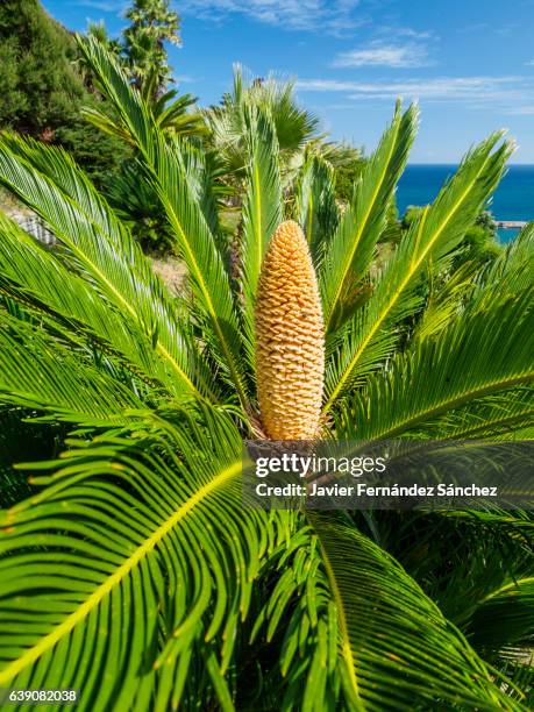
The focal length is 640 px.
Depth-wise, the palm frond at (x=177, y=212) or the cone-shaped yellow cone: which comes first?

the cone-shaped yellow cone

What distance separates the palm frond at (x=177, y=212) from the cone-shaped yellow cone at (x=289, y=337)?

0.43 metres

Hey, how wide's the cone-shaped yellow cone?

0.13 metres

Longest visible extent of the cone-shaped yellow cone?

0.40 metres

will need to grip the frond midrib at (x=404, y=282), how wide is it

0.01 metres

